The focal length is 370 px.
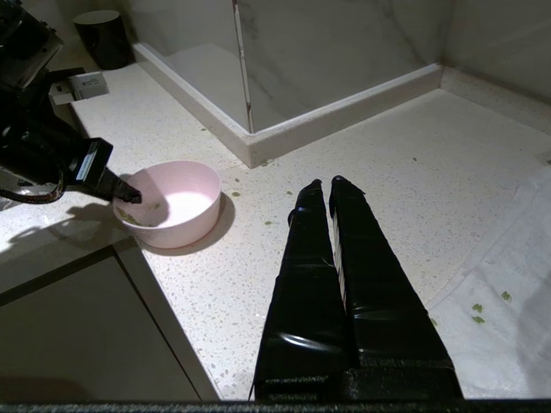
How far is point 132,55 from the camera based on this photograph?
32.28 inches

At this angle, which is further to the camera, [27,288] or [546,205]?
[27,288]

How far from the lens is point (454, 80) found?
64.6cm

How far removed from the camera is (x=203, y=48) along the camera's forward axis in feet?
1.730

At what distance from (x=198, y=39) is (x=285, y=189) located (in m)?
0.248

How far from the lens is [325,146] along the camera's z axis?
55.8 centimetres

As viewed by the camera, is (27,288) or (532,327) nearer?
(532,327)

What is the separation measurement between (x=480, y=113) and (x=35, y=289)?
0.707 m

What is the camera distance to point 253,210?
466mm

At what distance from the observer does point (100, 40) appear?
764mm

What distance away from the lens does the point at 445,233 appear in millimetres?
411

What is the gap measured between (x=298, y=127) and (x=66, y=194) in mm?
328

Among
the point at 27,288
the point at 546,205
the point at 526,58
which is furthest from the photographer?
the point at 526,58

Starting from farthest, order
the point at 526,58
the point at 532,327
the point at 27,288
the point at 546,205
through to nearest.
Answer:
1. the point at 526,58
2. the point at 27,288
3. the point at 546,205
4. the point at 532,327

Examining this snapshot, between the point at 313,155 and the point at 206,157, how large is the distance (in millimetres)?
157

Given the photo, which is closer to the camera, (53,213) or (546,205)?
(546,205)

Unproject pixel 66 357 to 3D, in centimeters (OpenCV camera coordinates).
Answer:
(-31.6, 22.9, 58.5)

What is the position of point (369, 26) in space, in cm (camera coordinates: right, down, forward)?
(13.8, -26.2, 52.8)

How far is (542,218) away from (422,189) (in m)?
0.140

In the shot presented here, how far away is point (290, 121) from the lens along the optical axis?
1.763ft

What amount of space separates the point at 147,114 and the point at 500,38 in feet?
1.970

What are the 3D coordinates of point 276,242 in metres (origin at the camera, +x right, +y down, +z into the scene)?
(0.002, 0.041, 0.423)

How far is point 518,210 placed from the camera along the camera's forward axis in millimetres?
424
